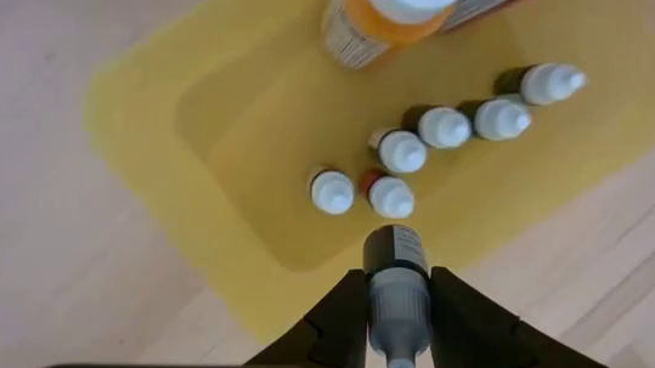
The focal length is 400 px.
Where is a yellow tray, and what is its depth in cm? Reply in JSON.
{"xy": [186, 129], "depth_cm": 19.4}
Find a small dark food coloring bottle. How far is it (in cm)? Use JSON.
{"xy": [395, 287], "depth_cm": 9.0}
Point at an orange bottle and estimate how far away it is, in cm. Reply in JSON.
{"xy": [379, 20], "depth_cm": 12.5}
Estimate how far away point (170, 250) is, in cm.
20.7
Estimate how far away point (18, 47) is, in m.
0.171
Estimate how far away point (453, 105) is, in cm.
22.3
